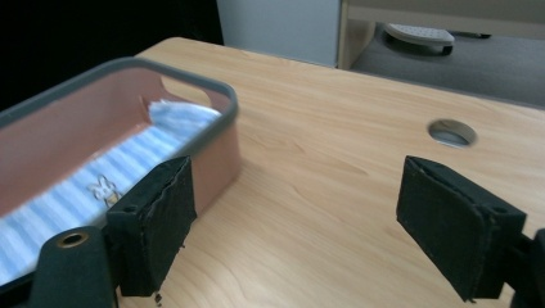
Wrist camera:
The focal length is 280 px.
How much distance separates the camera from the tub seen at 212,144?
22.9 centimetres.

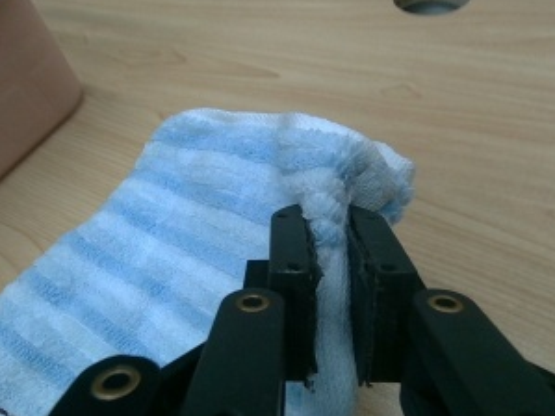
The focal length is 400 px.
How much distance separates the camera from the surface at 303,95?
22.6 centimetres.

